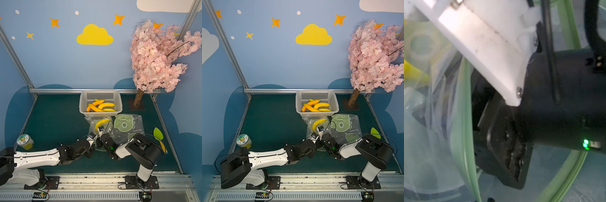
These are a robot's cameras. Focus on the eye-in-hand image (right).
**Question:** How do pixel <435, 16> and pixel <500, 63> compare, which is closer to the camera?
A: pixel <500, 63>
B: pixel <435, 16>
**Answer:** B

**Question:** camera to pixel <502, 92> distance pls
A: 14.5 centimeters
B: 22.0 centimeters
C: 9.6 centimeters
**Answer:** C

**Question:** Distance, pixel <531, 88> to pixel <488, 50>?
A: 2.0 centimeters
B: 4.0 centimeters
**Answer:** B

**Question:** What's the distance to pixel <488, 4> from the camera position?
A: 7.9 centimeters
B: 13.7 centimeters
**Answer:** A

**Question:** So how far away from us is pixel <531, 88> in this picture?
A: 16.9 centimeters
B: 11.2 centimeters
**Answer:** B

